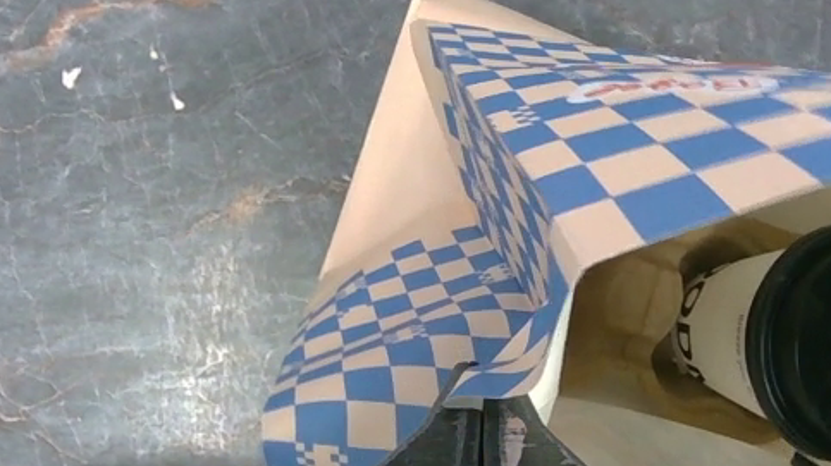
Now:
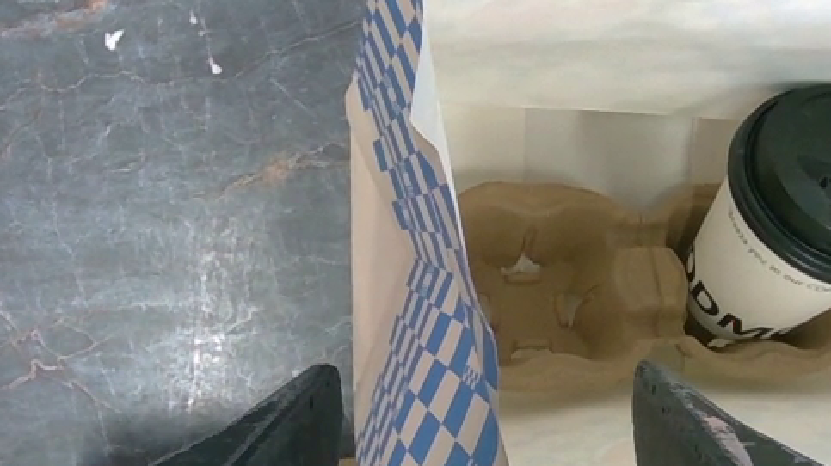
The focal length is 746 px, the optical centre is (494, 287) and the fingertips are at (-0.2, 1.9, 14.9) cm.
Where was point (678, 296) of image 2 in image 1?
[660, 329]
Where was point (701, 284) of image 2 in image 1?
[688, 325]
